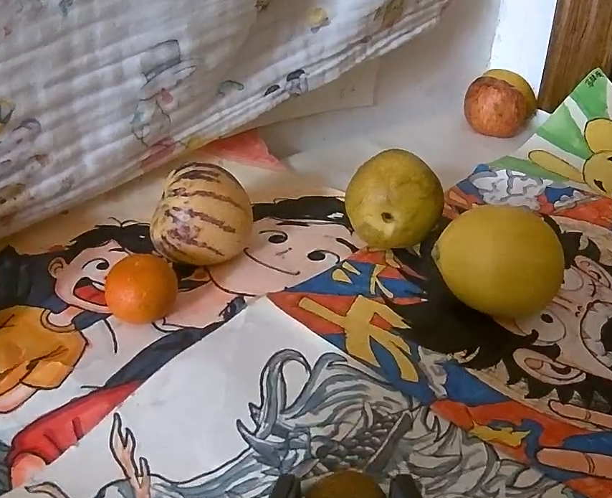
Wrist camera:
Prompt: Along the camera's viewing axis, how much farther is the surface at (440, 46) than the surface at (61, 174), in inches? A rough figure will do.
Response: 10 in

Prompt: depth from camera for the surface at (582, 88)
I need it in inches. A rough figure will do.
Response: 20 in

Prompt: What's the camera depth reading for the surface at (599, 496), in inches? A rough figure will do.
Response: 6 in

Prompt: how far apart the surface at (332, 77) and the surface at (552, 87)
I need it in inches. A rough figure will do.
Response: 13 in

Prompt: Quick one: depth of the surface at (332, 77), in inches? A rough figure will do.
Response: 15 in

